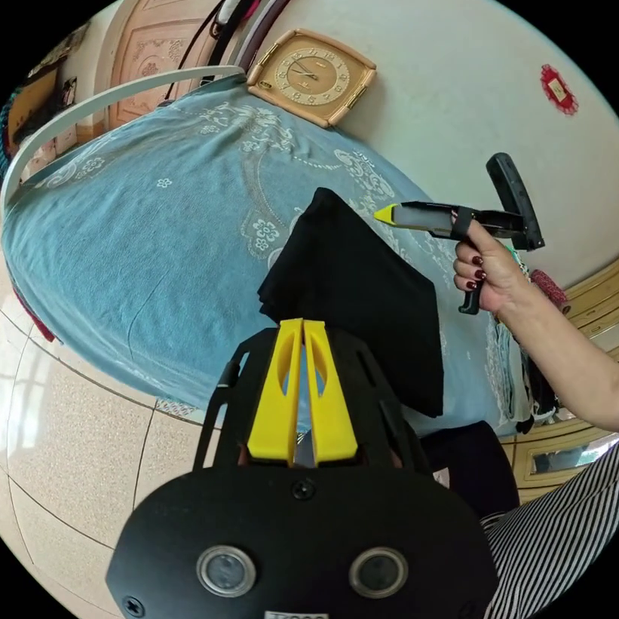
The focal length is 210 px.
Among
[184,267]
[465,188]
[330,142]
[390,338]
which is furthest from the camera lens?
[465,188]

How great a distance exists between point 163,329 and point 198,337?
0.179 ft

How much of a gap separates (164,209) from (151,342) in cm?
24.8

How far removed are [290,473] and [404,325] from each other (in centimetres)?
46.9

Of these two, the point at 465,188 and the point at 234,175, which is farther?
the point at 465,188

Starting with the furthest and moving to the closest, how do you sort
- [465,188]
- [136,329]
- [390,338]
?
[465,188]
[390,338]
[136,329]

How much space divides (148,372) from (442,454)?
1039 millimetres

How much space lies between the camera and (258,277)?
36.6 centimetres

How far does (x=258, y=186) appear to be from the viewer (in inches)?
18.63

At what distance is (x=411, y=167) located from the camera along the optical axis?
116.1 cm

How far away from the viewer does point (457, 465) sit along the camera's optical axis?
1.863 ft

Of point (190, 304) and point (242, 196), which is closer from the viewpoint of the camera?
point (190, 304)

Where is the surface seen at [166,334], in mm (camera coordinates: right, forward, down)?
(-209, 266, 32)

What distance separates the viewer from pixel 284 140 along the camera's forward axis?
2.124 feet

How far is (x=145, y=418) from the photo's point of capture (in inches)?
27.90

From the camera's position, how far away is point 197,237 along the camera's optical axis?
0.335m

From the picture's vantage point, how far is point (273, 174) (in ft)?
1.717

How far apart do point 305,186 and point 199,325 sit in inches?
19.72

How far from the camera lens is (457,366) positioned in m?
0.630

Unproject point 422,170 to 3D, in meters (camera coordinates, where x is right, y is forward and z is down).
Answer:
(0.759, 1.154, -0.953)

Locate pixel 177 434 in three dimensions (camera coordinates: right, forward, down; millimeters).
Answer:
(-616, 757, 569)

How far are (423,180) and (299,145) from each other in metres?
1.016

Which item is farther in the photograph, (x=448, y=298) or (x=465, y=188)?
(x=465, y=188)
